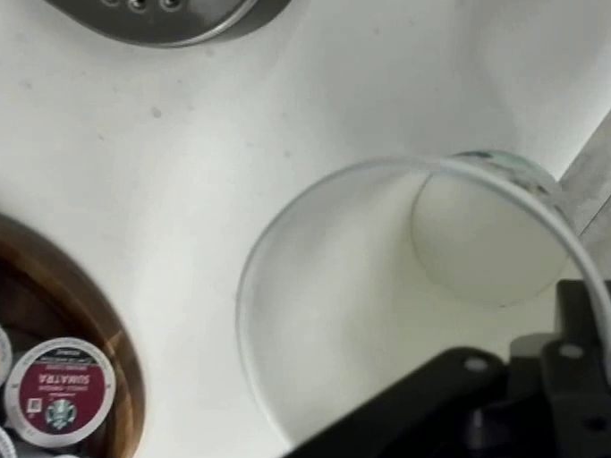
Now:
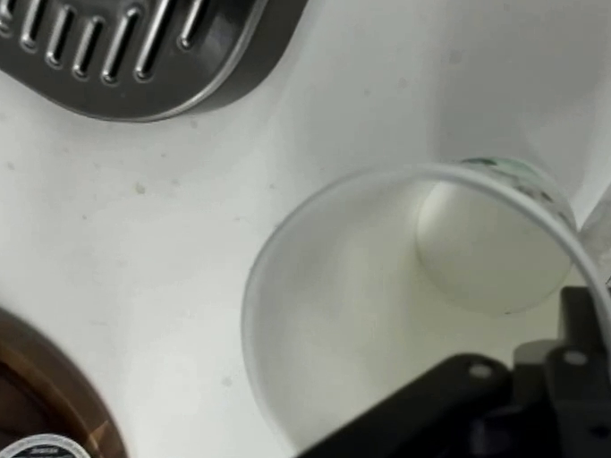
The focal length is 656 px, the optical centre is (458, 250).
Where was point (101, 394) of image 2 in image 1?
[115, 305]
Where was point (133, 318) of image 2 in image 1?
[147, 235]
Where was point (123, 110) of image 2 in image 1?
[148, 35]
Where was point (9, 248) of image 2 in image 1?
[28, 165]
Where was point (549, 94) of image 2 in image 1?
[544, 37]
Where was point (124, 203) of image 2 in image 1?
[141, 126]
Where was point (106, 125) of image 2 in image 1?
[125, 50]
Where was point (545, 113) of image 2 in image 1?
[539, 55]
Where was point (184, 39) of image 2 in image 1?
out of view
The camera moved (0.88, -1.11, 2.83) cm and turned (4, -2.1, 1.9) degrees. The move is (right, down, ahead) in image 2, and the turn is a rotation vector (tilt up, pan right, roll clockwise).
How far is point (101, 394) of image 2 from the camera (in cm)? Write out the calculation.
Match in image 1: (115, 305)
Lens distortion: small
Without the rotation = (115, 305) rotated by (-4, 2.1, -1.9) degrees = (145, 361)
Parallax in x = 145 - 101 = 44 px
Pixels from centre = 145 - 458 = -313 px
Depth = (focal length × move right - pixels from centre × move ahead) / parallax = (656 × 0.88 - (-313) × 2.83) / 44 = (577.28 - (-885.79)) / 44 = 1463.07 / 44 = 33.3 cm
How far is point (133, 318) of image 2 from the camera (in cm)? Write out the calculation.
Match in image 1: (147, 235)
Lens distortion: small
Without the rotation = (147, 235) rotated by (-4, 2.1, -1.9) degrees = (176, 290)
Parallax in x = 176 - 133 = 43 px
Pixels from centre = 176 - 458 = -282 px
Depth = (focal length × move right - pixels from centre × move ahead) / parallax = (656 × 0.88 - (-282) × 2.83) / 43 = (577.28 - (-798.06)) / 43 = 1375.34 / 43 = 32.0 cm
